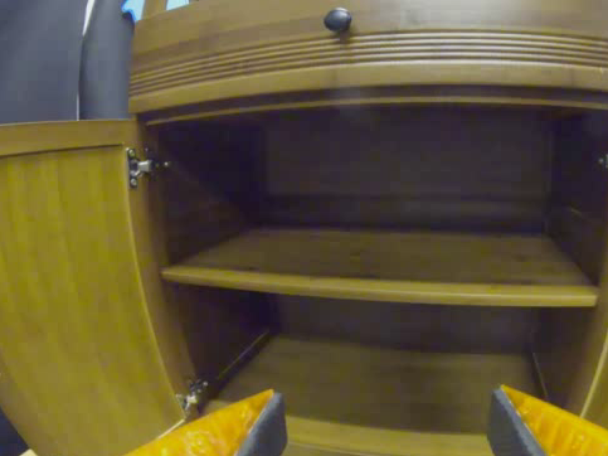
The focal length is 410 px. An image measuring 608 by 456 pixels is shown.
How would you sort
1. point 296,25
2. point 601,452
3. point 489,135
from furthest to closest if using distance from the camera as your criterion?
point 489,135
point 296,25
point 601,452

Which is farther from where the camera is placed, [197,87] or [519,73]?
[197,87]

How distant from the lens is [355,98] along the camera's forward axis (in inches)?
14.82

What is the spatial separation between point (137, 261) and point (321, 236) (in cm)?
31.8

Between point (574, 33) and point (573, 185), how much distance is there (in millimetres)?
273

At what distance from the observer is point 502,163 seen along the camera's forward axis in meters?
0.662

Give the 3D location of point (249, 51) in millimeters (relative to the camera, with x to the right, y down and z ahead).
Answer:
(-67, -217, 399)

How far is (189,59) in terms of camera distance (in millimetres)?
416

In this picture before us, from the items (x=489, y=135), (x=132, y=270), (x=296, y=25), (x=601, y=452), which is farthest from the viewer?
(x=489, y=135)

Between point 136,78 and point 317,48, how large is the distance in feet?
0.780

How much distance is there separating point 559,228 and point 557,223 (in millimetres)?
27

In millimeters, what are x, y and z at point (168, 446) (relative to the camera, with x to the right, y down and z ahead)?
(-46, 75, 104)

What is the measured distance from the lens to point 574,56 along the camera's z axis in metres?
0.280

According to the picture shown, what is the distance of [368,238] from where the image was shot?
25.79 inches

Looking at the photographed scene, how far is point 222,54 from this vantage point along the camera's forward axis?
16.10 inches

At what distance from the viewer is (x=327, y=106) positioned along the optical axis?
39.3 cm

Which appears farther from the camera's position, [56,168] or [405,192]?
[405,192]

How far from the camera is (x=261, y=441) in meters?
0.118

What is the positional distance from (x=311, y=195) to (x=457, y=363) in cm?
48.5

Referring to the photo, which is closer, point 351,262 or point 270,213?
point 351,262

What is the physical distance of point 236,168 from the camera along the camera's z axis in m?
0.740

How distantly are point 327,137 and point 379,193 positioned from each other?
15.9cm

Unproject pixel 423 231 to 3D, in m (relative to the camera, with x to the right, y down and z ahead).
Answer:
(0.210, 0.006, 0.686)
